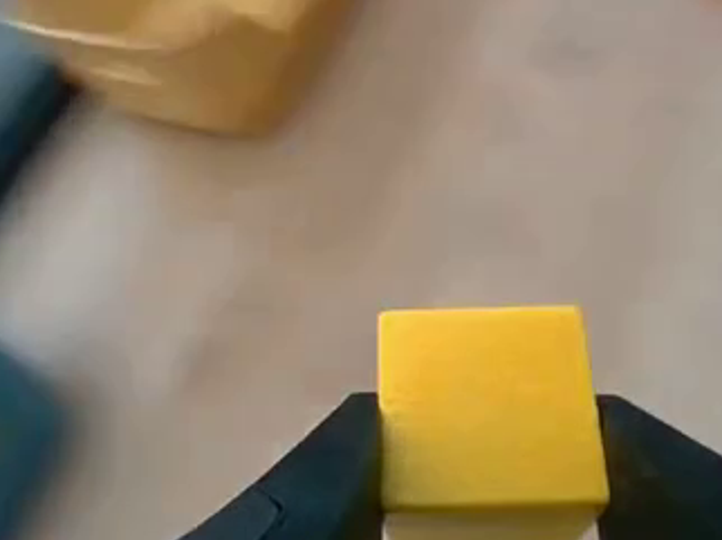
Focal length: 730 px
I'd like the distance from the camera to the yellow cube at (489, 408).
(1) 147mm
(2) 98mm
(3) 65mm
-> 2
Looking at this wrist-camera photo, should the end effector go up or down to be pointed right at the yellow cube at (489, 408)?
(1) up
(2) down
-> 1
